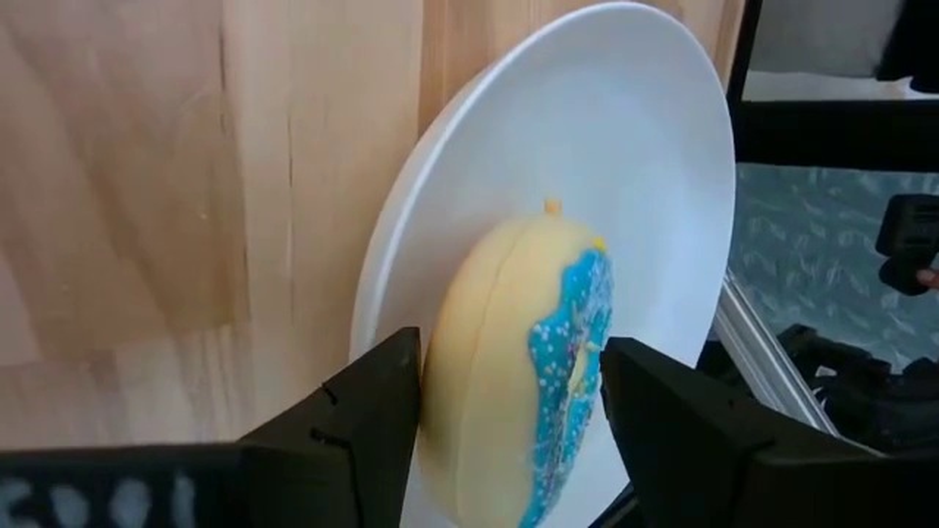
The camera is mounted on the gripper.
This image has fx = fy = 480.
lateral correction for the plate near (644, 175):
Right: 2.3 in.
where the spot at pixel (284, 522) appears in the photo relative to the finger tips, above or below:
Below.
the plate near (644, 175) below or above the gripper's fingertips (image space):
Above.
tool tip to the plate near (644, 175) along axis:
3.7 in.
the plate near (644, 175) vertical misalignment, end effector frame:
Up: 1.0 in.
